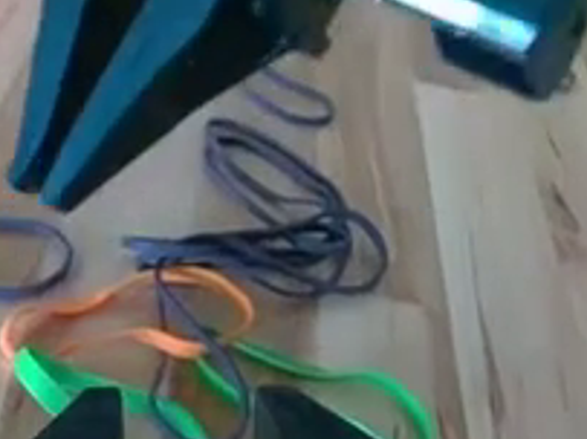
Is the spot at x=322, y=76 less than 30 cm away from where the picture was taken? no
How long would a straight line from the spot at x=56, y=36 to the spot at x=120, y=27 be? The straight-line distance between the spot at x=56, y=36 and the spot at x=120, y=27 is 1.7 cm.
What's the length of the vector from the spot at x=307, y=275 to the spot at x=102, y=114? The real-world distance between the spot at x=307, y=275 and the spot at x=102, y=114 is approximately 11.4 cm.
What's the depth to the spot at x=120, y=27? Measured from the camera, the spot at x=120, y=27 is 23.0 cm away.
